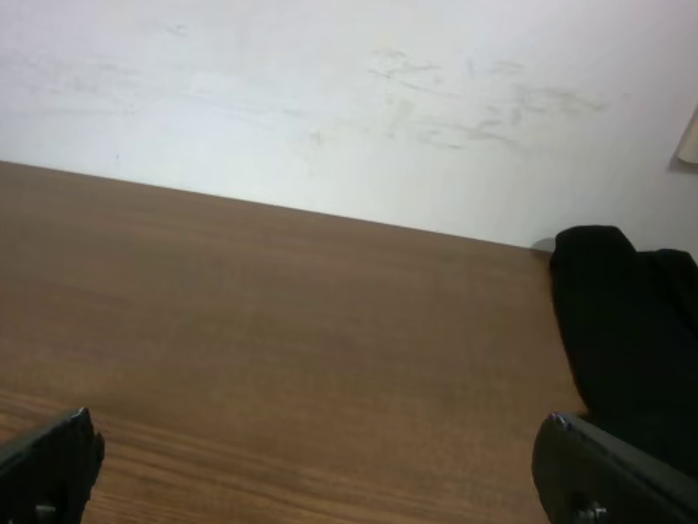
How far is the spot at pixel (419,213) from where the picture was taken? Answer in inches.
24.6 in
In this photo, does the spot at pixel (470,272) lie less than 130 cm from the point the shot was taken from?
Yep
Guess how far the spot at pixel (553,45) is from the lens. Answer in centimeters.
52.4 cm
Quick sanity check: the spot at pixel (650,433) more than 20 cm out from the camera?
Yep
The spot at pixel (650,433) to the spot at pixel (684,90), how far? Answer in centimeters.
38.6 cm
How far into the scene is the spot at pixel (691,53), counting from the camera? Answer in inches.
20.4 in
